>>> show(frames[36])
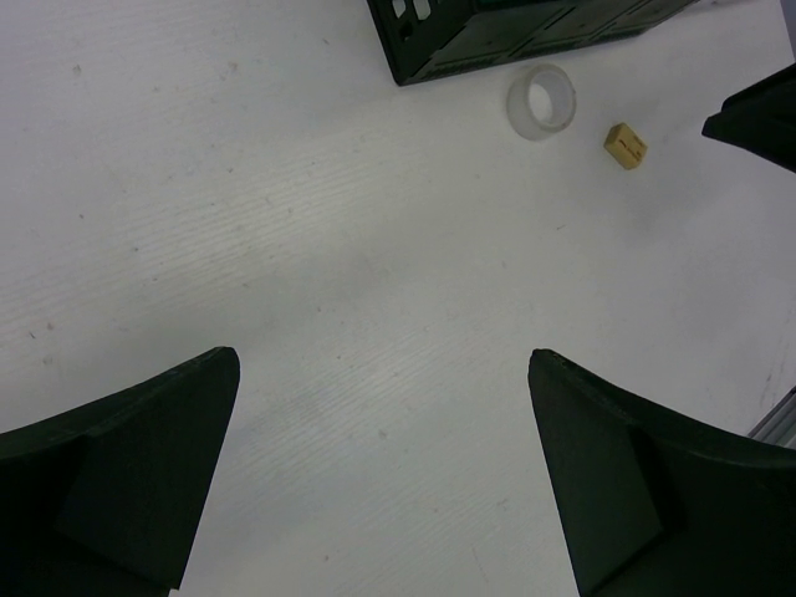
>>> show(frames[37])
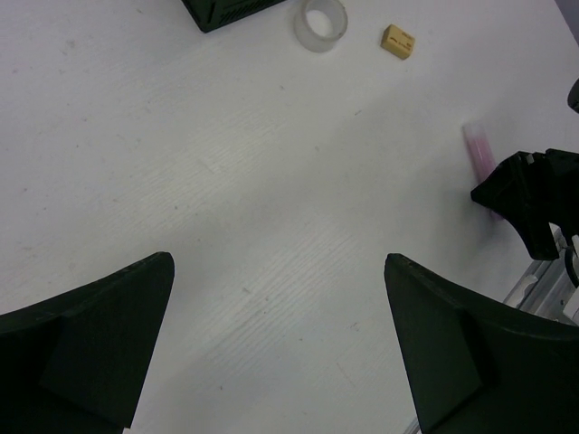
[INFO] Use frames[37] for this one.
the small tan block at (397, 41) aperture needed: 3.5 centimeters
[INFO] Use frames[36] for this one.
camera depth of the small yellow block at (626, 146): 38.5 centimeters
